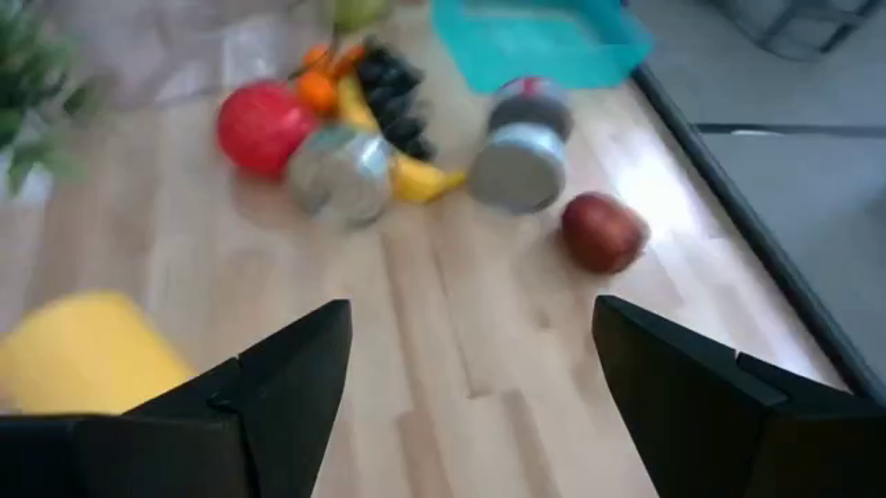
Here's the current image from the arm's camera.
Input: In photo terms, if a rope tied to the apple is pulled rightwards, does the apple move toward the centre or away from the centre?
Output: away from the centre
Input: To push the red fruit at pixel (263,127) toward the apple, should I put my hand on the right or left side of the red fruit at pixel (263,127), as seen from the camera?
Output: left
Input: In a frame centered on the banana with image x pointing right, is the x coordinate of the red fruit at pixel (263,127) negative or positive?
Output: negative
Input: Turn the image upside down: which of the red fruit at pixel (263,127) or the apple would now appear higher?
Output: the apple
